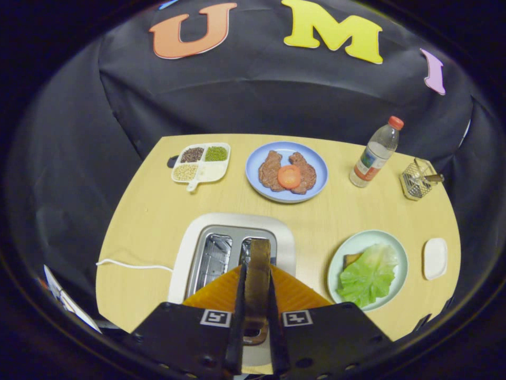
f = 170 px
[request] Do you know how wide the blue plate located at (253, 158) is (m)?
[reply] Looks like 0.212 m.
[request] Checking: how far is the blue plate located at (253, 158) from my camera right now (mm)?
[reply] Depth: 440 mm.
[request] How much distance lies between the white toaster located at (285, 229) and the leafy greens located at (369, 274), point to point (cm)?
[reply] About 23.8 cm.
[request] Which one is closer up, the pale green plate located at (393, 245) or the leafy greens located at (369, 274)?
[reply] The leafy greens, I think.
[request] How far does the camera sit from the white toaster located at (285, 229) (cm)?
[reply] The camera is 16.8 cm from the white toaster located at (285, 229).
